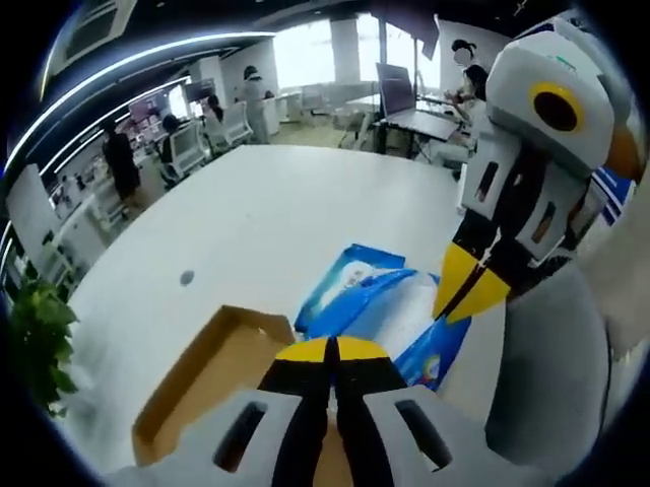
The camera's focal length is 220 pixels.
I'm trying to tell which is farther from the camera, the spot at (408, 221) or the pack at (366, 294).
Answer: spot at (408, 221)
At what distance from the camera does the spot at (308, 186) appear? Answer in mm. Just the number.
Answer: 598
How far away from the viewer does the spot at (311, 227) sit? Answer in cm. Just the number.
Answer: 46.2
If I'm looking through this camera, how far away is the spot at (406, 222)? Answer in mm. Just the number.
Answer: 451
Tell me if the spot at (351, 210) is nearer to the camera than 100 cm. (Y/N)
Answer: Y.
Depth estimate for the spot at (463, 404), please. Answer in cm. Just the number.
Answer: 18.4
